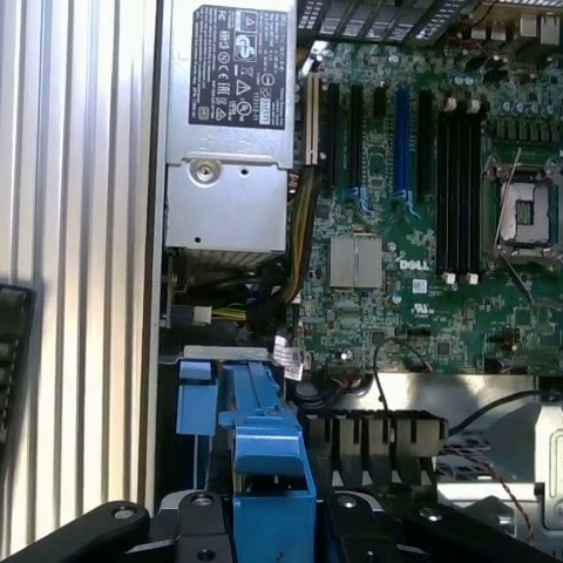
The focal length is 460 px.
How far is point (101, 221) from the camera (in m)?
0.397
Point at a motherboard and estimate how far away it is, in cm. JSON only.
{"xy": [458, 228], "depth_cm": 39.3}
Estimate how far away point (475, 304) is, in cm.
39.6
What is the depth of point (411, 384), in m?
0.401
